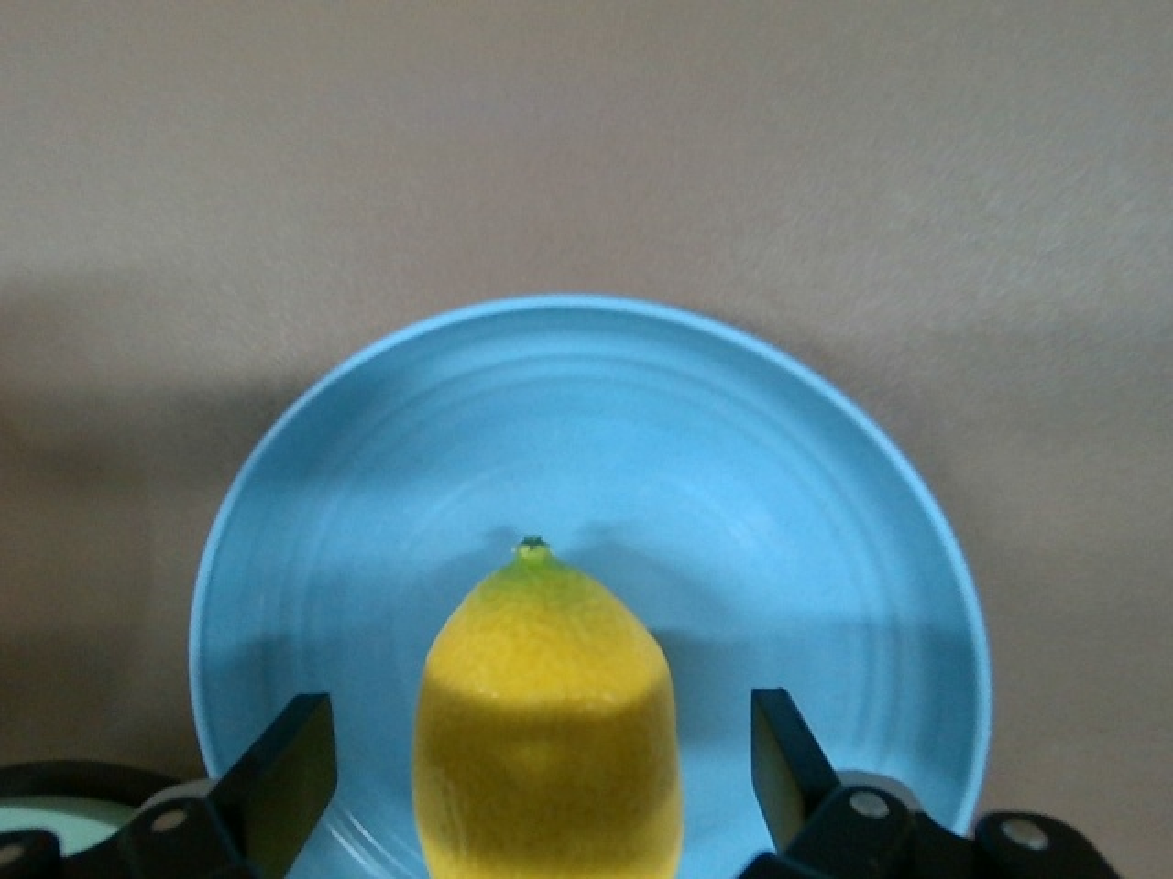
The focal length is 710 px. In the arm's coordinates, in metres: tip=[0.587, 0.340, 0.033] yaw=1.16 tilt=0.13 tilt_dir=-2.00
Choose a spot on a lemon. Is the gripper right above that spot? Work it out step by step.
Lemon: pixel (543, 749)
Where the gripper would land: (544, 700)
Offset right in the picture ≈ 0.005 m
Offset up in the picture ≈ 0.002 m
Picture right, in the arm's axes = (cos(yaw), sin(yaw)) = (cos(1.16), sin(1.16)) = (0.399, 0.917)
Picture up, in the arm's axes = (-sin(yaw), cos(yaw)) = (-0.917, 0.399)
Move = offset right × picture right + offset up × picture up = 0.005 × (0.399, 0.917) + 0.002 × (-0.917, 0.399) = (0.000, 0.005) m
Target = tip + move = (0.587, 0.340) + (0.000, 0.005) = (0.587, 0.345) m
Distance to move = √(0.000² + 0.005²) = 0.005 m
Lined up (within 0.02 m)? 0.005 < 0.02, so yes
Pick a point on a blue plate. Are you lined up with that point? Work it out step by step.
Blue plate: pixel (682, 458)
Where the gripper would land: (544, 700)
Offset right in the picture ≈ 0.031 m
Offset up in the picture ≈ 0.053 m
Picture right, in the arm's axes = (cos(yaw), sin(yaw)) = (cos(1.16), sin(1.16)) = (0.399, 0.917)
Picture up, in the arm's axes = (-sin(yaw), cos(yaw)) = (-0.917, 0.399)
Move = offset right × picture right + offset up × picture up = 0.031 × (0.399, 0.917) + 0.053 × (-0.917, 0.399) = (-0.036, 0.050) m
Target = tip + move = (0.587, 0.340) + (-0.036, 0.050) = (0.551, 0.390) m
Distance to move = √((-0.036)² + 0.050²) = 0.062 m
Lined up (within 0.02 m)? 0.062 ≥ 0.02, so no
